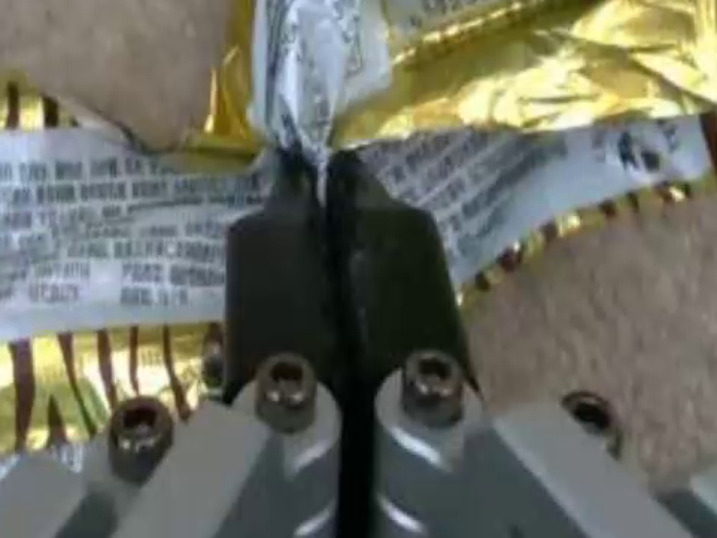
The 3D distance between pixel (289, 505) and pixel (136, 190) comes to 5.7 cm.
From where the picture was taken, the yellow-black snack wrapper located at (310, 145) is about 12.8 cm away.
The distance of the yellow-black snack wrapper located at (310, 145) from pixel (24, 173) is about 5.1 cm.
